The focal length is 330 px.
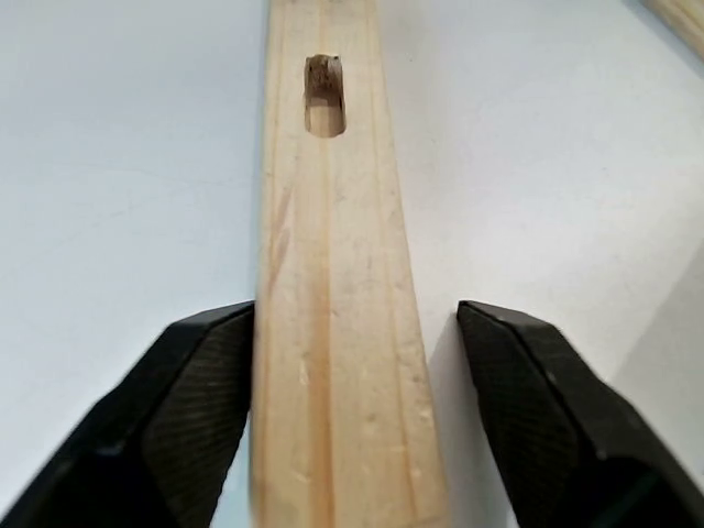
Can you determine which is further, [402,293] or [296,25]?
[296,25]

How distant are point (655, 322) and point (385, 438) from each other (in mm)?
93

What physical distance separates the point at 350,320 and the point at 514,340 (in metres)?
0.035

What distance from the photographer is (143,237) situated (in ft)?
0.354

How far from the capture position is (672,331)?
100 millimetres

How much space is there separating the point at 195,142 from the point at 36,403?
94 millimetres

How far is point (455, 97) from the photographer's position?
5.16 inches

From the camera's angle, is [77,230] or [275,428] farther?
[77,230]

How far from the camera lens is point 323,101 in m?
0.108

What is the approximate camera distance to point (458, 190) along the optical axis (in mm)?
116

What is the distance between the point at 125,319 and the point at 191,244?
29 millimetres

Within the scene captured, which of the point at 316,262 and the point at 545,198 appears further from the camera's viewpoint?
the point at 545,198

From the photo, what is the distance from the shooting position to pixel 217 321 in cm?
7.2

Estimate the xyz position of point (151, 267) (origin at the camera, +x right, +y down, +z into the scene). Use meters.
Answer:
(-0.065, -0.006, 0.104)

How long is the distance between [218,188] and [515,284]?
0.338 ft

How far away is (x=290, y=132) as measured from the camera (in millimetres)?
95

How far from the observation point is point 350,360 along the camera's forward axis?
0.237 ft

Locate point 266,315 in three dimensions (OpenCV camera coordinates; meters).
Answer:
(-0.022, 0.007, 0.078)

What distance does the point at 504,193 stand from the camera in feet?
0.379

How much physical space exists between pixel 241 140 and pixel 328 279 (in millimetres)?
76

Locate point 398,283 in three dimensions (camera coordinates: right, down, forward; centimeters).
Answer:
(1.0, -0.1, 8.0)
